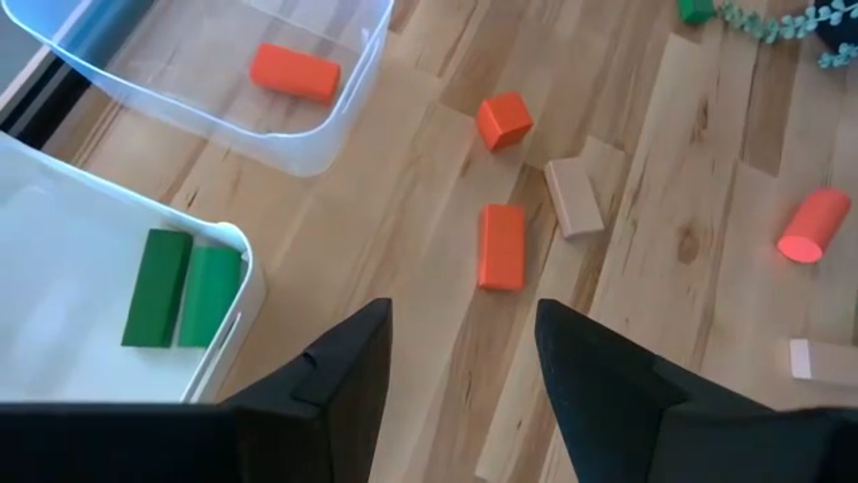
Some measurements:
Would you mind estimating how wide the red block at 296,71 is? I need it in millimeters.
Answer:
32 mm
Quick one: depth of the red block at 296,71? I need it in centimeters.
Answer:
31.5 cm
